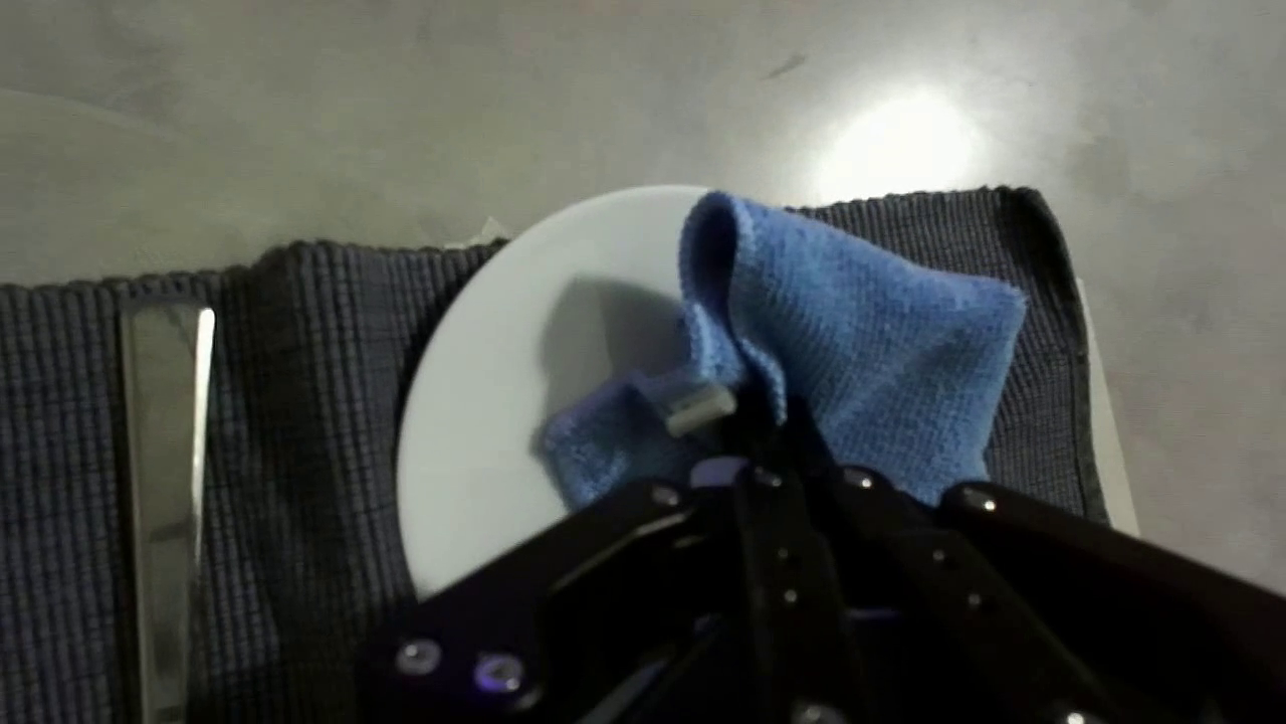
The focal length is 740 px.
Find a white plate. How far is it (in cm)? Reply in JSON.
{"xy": [560, 320], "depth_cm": 17.5}
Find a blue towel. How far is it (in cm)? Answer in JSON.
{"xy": [855, 330], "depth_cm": 15.6}
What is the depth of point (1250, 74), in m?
0.279
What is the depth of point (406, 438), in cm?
16.0
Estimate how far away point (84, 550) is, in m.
0.149
